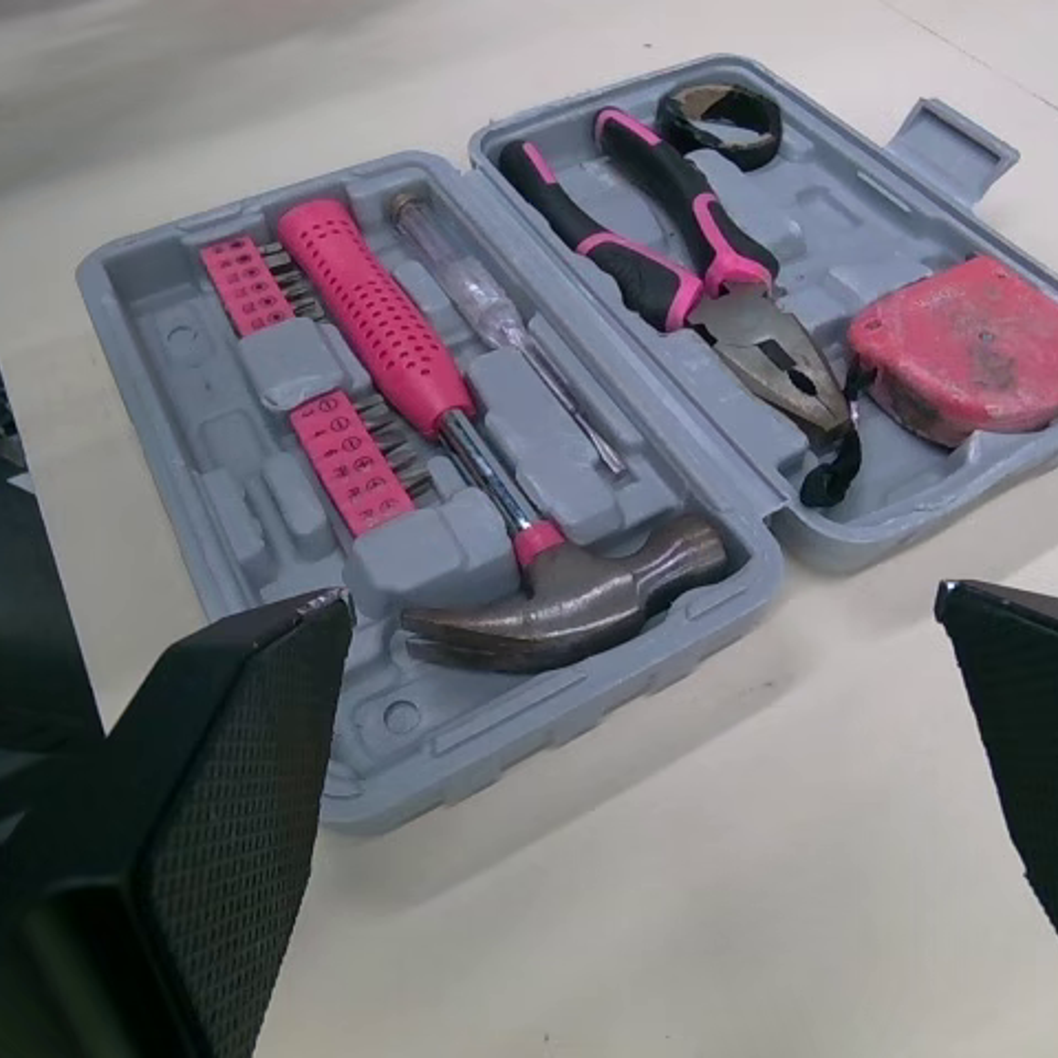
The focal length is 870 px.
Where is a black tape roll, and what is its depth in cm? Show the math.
Position in the image: (719, 104)
Endpoints: (660, 104), (781, 140)
Size in the image = √((781 - 660)² + (140 - 104)²) = 126 px
Real size ≈ 4.5 cm
Distance from the camera = focal length · real size / size in the image = 870 · 4.5 / 126 = 31.1 cm
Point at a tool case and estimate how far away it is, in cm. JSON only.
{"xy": [860, 219], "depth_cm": 28.5}
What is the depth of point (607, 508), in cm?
21.4
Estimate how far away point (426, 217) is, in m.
0.284
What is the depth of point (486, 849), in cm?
17.7
